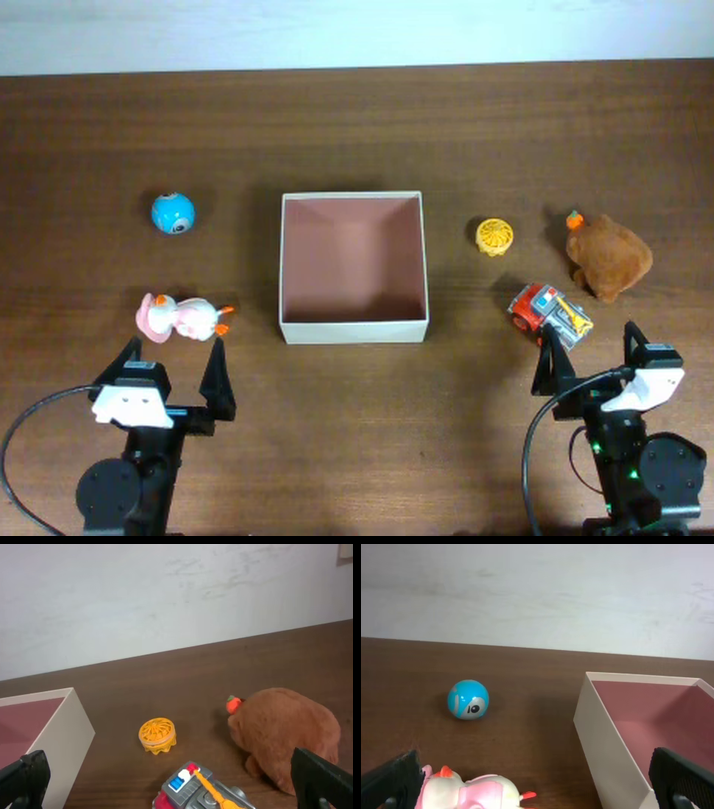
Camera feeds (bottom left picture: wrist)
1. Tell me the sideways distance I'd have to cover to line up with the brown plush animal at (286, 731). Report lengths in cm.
Right 11.7 centimeters
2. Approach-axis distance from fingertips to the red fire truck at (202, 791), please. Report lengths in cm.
6.3 centimeters
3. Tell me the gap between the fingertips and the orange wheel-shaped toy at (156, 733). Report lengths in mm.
235 millimeters
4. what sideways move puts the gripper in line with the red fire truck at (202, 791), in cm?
Right 3.1 centimeters
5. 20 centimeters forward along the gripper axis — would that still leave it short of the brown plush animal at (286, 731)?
Nope
